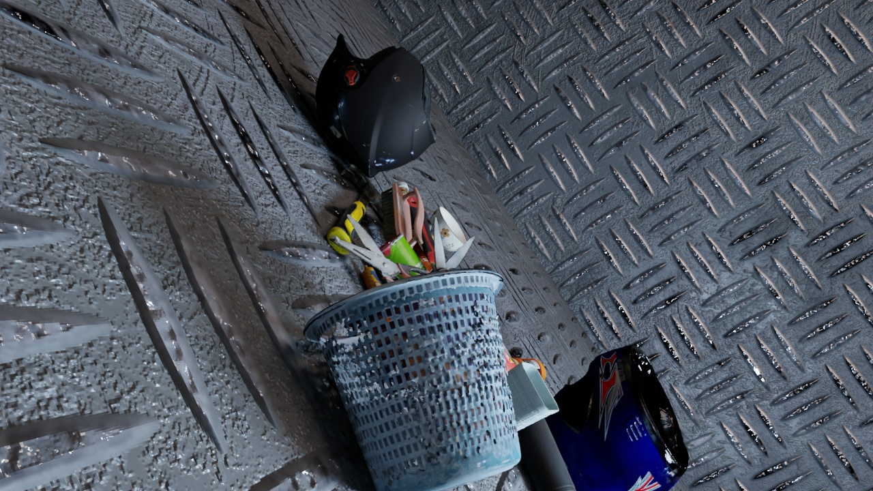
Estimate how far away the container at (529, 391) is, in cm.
104.7
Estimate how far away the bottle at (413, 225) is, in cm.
121.4
